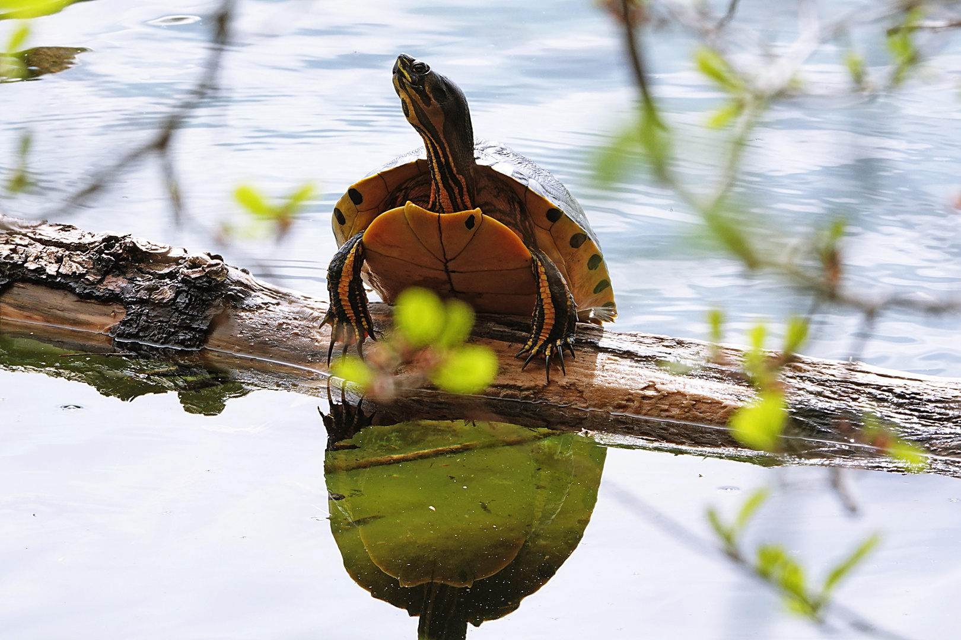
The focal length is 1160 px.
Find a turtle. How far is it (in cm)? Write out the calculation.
Location: (465, 229)
Opposite edges: (364, 178), (615, 316)
Size in the image = sqrt((615 - 364)^2 + (316 - 178)^2) = 286 px
True size ≈ 16.5 cm
Depth = focal length * true size / size in the image = 1160 * 16.5 / 286 = 66.9 cm
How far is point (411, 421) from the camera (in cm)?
65.1
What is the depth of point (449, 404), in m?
0.665
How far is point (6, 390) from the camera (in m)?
0.644
